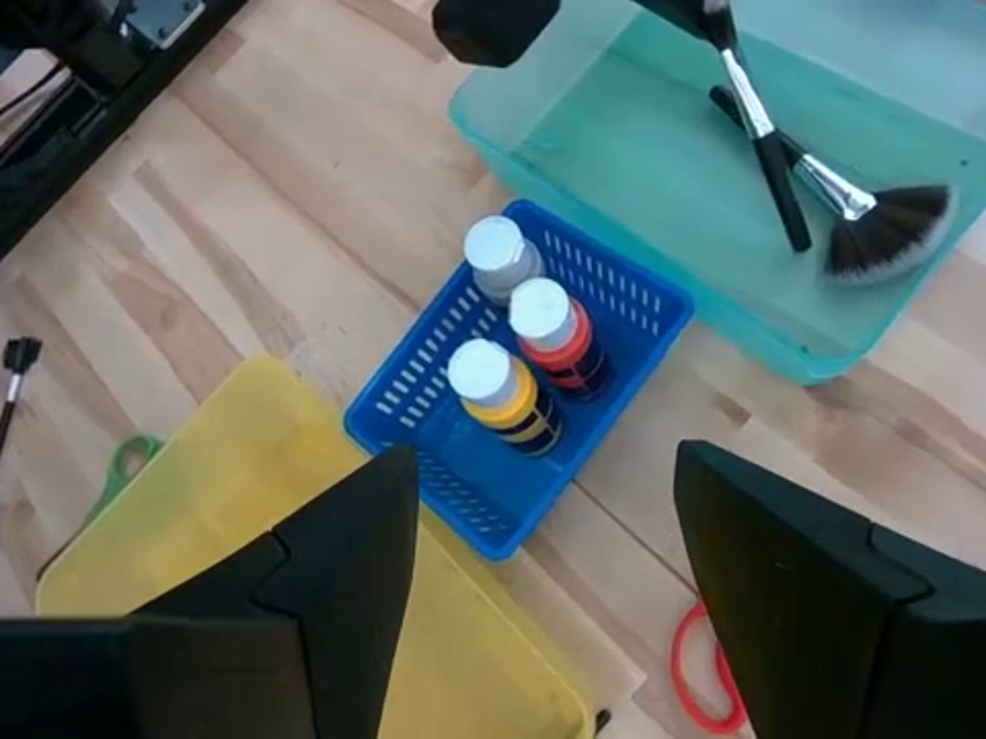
Q: What is the lateral distance, with direction, from the gripper tips to the blue tray at pixel x=641, y=302?
A: 6.2 cm right
Q: How big is the sideways gap from the hand to the yellow tray at pixel x=235, y=512, and which way?
A: 17.2 cm left
Q: Before grasping, in my camera's picture, do I need to go up or down to point straight at the yellow tray at pixel x=235, y=512?
A: Down
